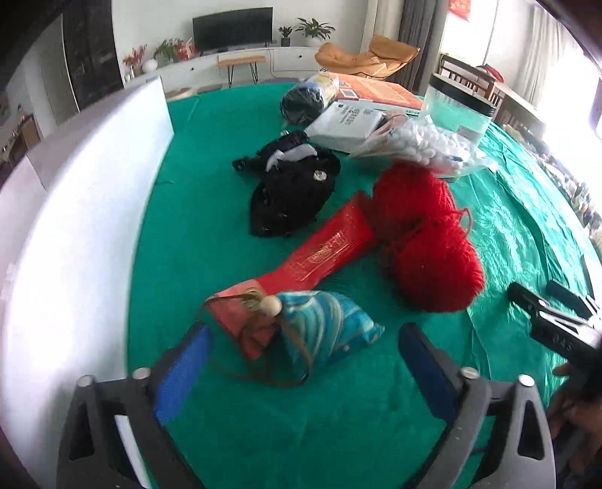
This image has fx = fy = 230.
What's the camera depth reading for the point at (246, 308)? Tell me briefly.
12.0 centimeters.

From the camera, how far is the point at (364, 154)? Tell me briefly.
Approximately 17.6 centimeters.

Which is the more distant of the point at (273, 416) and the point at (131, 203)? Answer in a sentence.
The farther one is the point at (131, 203).

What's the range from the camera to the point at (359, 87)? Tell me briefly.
35.1 centimeters, roughly.

